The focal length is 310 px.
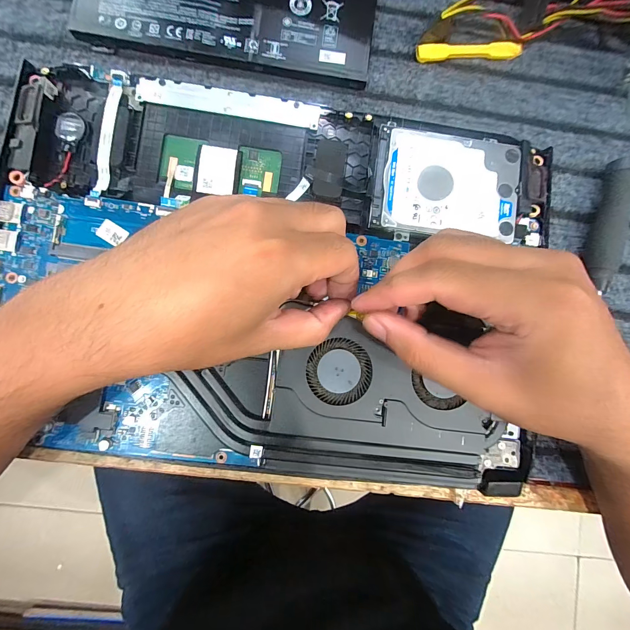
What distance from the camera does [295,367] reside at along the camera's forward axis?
0.641 feet

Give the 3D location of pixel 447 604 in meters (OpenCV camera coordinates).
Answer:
(0.175, 0.381, 0.407)

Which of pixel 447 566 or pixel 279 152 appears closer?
pixel 279 152

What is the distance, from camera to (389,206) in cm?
20.9

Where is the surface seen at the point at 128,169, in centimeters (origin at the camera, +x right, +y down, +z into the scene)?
(-12.5, -9.7, 20.7)

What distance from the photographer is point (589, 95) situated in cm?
24.2

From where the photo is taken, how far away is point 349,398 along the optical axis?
19.9 cm

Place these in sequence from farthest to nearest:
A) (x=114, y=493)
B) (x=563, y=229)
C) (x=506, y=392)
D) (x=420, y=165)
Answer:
(x=114, y=493) > (x=563, y=229) > (x=420, y=165) > (x=506, y=392)

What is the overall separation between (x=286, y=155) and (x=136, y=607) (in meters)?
0.552

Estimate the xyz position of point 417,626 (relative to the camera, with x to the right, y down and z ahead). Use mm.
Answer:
(86, 261, 258)

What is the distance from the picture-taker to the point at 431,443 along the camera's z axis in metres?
0.198

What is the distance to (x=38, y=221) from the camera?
7.73 inches

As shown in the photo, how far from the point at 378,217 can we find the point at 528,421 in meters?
0.145

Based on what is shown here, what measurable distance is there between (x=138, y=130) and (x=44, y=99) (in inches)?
2.29

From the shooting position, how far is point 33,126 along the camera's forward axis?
197mm

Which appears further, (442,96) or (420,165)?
(442,96)

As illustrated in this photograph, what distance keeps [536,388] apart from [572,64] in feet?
0.910

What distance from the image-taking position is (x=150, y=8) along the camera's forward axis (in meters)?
0.217

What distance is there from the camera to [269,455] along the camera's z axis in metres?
0.190

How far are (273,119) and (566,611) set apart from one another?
1.510m

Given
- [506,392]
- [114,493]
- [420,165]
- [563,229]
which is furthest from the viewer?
[114,493]

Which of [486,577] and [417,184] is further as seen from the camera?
[486,577]

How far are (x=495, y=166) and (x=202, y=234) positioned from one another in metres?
0.206
